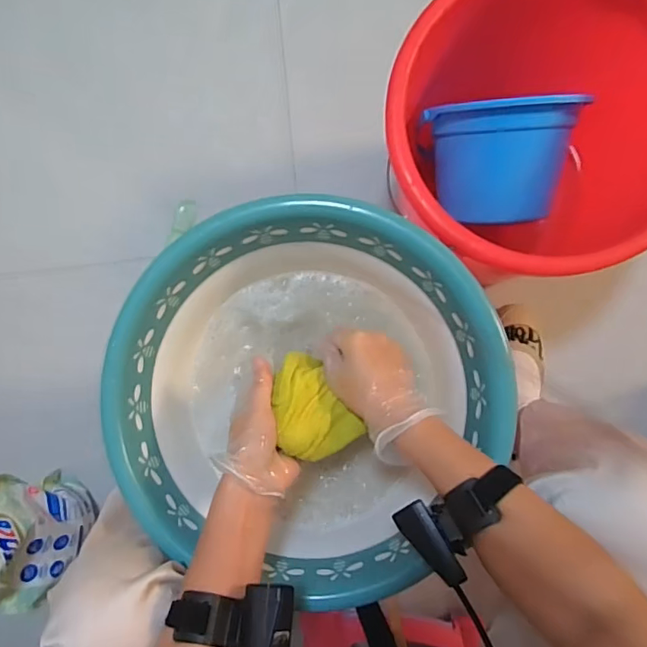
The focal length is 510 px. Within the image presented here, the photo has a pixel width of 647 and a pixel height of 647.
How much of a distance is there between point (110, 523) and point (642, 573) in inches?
18.09

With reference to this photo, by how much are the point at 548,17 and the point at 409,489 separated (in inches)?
22.08

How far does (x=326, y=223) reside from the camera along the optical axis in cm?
49.1

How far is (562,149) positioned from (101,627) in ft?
2.388

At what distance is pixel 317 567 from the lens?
0.471 m

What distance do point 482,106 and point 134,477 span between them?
604mm

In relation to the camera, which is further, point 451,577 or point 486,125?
point 486,125

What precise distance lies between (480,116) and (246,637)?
0.647 m

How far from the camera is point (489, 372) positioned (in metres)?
0.466

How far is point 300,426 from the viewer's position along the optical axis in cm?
44.5

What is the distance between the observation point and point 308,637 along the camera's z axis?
769mm

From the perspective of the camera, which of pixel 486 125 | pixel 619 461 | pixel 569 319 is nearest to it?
pixel 619 461

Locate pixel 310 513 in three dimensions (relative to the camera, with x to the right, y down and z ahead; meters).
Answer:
(-0.016, 0.219, 0.551)

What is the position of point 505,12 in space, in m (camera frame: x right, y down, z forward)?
(0.206, -0.351, 0.646)

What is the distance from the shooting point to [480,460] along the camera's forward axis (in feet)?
1.306

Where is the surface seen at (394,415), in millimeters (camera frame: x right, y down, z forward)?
(59, 83, 433)

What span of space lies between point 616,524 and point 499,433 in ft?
0.369

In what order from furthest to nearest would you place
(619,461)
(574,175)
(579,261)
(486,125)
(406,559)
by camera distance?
(574,175), (486,125), (579,261), (406,559), (619,461)

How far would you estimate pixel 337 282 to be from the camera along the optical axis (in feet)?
1.898

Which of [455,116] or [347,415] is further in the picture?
[455,116]

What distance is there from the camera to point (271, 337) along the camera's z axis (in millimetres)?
576

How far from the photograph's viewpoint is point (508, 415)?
45.2 cm

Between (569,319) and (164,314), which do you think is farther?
(569,319)
